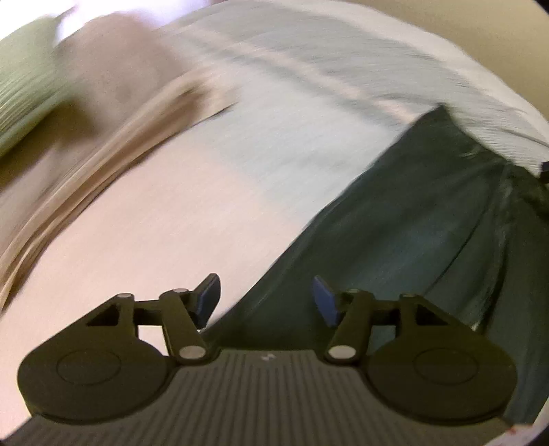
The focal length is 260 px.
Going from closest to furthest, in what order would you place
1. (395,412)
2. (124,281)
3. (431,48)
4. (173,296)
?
(395,412), (173,296), (124,281), (431,48)

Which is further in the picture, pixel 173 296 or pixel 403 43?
pixel 403 43

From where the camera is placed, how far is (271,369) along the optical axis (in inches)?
2.26

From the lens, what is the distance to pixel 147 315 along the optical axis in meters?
0.09

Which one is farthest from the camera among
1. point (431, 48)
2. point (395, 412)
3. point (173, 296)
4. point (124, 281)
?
point (431, 48)

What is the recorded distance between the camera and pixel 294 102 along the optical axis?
1.076 ft

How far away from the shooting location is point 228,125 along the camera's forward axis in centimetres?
31.9

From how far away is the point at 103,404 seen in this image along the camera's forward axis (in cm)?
3.7

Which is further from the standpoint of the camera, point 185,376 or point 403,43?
point 403,43

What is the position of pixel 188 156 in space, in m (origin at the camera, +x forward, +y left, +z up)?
(0.302, 0.111, 0.095)

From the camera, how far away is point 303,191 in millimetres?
265

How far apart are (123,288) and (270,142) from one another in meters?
0.24

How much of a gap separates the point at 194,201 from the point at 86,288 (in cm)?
17.6

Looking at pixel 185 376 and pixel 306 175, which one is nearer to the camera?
pixel 185 376

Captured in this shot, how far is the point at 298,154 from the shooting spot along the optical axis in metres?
0.29

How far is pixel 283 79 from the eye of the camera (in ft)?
1.16

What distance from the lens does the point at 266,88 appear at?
1.141ft

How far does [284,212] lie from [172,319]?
0.19 meters

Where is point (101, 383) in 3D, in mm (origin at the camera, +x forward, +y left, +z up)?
(43, 43, -37)

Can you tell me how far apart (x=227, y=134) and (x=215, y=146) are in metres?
0.02

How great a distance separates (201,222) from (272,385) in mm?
227

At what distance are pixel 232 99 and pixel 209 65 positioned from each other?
142 millimetres

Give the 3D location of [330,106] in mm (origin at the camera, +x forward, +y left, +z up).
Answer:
(319, -75, 171)
